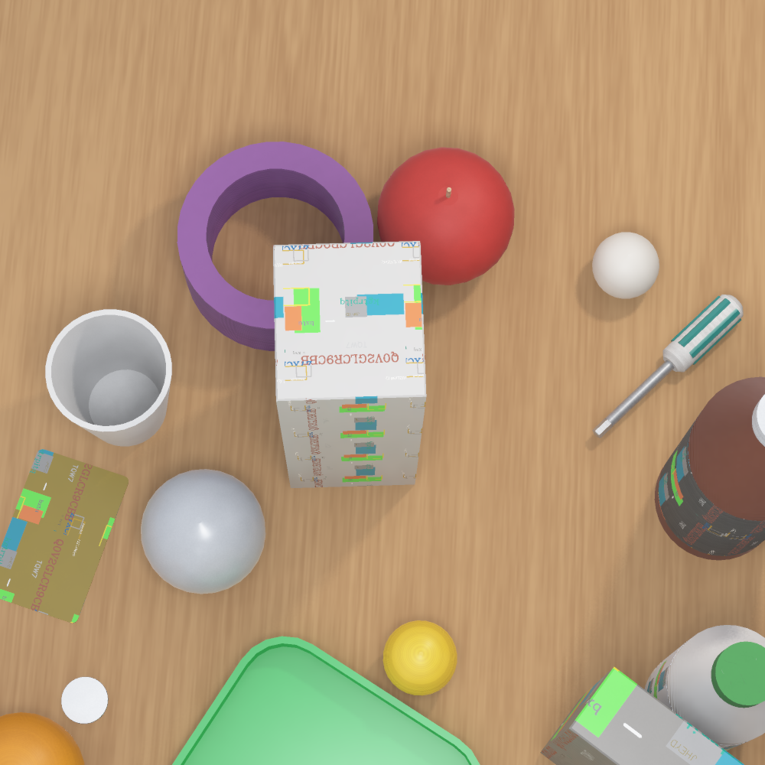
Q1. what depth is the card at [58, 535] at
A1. It's 1153 millimeters away.

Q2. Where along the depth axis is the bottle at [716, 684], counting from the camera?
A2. Its depth is about 987 millimeters.

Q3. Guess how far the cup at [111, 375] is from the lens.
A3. The depth is 1172 millimeters.

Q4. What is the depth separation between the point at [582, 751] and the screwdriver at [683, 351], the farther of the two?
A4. 156 millimeters.

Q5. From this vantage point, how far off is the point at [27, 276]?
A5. Maybe 1190 millimeters.

